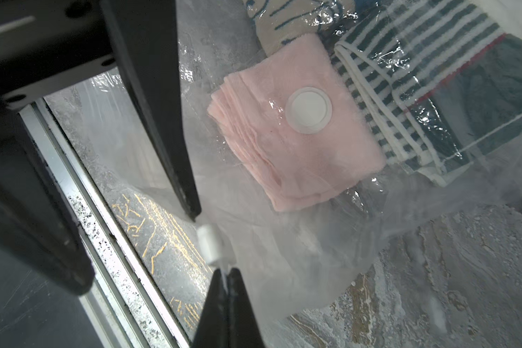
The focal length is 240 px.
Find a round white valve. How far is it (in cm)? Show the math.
Position in the image: (308, 110)
Endpoints: (292, 127), (325, 93)
Size in pixels = √((325 - 292)² + (127 - 93)²) = 47 px
Physical size ≈ 5.5 cm
Distance from the camera = focal length · physical size / size in pixels = 240 · 5.5 / 47 = 28.1 cm
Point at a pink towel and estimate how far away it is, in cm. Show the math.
Position in the image: (296, 146)
Endpoints: (257, 64), (331, 197)
Size in pixels = √((331 - 257)² + (197 - 64)²) = 152 px
Physical size ≈ 18.0 cm
Distance from the camera = focal length · physical size / size in pixels = 240 · 18.0 / 152 = 28.4 cm
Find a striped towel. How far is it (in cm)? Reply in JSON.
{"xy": [431, 87], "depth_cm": 30.3}
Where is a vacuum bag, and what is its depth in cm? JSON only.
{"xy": [303, 252], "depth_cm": 29.2}
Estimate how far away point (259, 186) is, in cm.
30.8
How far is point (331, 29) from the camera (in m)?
0.323
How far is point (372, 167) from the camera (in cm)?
28.0
